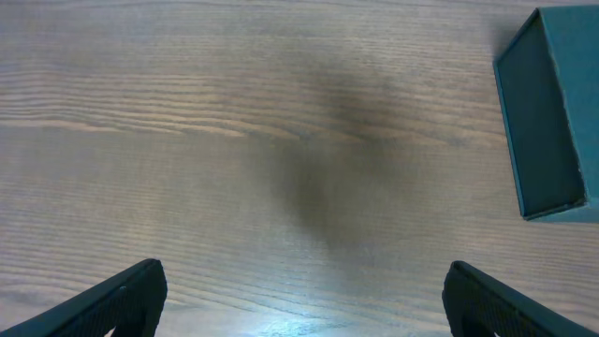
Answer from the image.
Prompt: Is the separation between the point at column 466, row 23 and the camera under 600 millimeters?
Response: Yes

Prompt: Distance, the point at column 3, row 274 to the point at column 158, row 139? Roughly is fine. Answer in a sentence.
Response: From the point at column 3, row 274 to the point at column 158, row 139 it is 211 millimeters.

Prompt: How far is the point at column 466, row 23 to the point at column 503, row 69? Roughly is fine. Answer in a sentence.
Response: The point at column 503, row 69 lies at a distance from the point at column 466, row 23 of about 81 millimeters.

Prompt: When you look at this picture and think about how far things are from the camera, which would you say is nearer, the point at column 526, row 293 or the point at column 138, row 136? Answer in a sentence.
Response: Of the point at column 526, row 293 and the point at column 138, row 136, nearest the camera position is the point at column 526, row 293.

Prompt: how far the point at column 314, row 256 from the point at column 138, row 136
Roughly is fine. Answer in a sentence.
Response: The estimated distance from the point at column 138, row 136 to the point at column 314, row 256 is 248 millimeters.

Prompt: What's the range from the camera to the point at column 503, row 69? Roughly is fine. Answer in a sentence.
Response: From the lens, the point at column 503, row 69 is about 334 millimeters away.

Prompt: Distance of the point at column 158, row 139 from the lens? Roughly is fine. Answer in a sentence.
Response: The scene depth at the point at column 158, row 139 is 355 millimeters.

